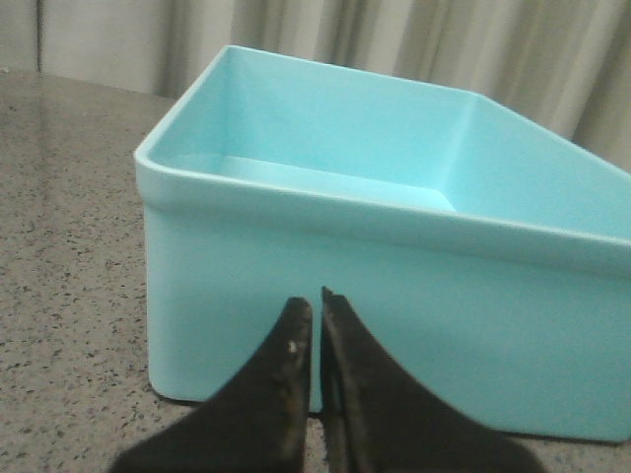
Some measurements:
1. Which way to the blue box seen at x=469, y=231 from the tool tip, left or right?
Right for the blue box seen at x=469, y=231.
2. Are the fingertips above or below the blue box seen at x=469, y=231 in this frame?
In the frame, the fingertips are below the blue box seen at x=469, y=231.
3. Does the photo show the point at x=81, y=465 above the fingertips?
No.
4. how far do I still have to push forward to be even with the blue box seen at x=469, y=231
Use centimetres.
4.6 centimetres ahead.
